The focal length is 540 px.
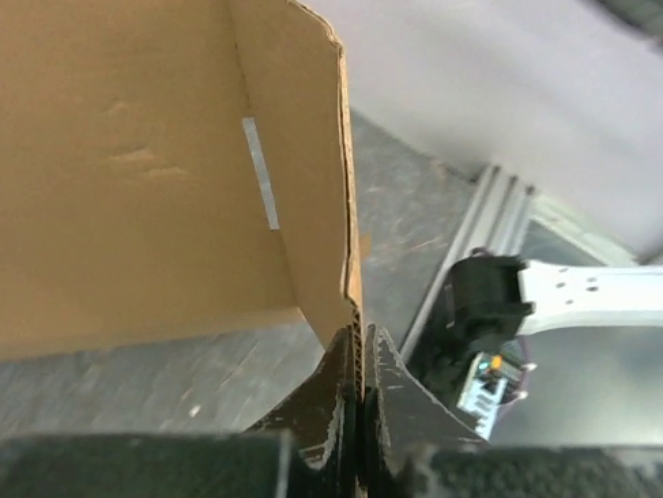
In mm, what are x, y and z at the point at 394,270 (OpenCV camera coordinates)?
(77, 26, 646)

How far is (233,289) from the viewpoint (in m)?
0.182

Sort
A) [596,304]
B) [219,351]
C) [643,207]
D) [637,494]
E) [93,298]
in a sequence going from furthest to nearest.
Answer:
[643,207] > [219,351] > [596,304] > [93,298] > [637,494]

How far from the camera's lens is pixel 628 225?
76.6 centimetres

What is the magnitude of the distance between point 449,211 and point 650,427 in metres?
0.378

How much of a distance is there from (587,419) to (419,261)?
281 millimetres

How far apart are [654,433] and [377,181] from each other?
47.9 centimetres

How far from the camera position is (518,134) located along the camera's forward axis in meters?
0.734

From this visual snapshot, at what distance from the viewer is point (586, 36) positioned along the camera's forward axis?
60.1 centimetres

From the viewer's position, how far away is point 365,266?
0.638 m

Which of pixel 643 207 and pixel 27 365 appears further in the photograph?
pixel 643 207

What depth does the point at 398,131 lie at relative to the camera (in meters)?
0.766

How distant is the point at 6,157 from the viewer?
0.175m

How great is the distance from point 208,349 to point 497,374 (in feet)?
1.076

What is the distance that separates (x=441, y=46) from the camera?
2.263 feet

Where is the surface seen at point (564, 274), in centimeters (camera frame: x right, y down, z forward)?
(22.2, 2.4, 49.4)

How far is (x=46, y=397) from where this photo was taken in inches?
18.89

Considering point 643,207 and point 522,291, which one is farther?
point 643,207

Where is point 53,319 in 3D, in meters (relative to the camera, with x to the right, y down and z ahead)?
(-0.091, 0.023, 0.180)

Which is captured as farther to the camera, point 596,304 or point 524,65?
point 524,65

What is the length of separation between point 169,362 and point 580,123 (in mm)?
578

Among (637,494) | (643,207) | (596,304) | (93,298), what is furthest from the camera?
(643,207)

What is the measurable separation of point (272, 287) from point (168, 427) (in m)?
0.369
